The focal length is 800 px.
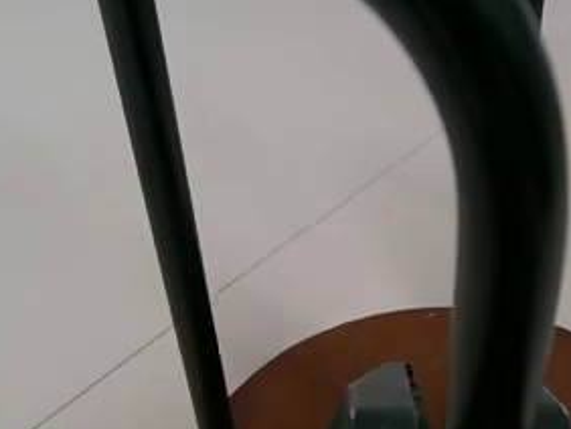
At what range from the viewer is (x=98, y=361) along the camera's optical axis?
22.3 cm

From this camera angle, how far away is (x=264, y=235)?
0.259 metres

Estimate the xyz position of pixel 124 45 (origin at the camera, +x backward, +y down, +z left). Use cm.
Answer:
(-8.9, -1.8, 1.7)

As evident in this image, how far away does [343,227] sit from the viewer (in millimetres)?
259

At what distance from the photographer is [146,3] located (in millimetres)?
87

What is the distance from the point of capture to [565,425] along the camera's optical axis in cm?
7.2

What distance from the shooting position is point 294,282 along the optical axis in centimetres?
24.0

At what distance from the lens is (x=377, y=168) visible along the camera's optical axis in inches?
11.11

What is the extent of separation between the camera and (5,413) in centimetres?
21.2

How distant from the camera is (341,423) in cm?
7.5
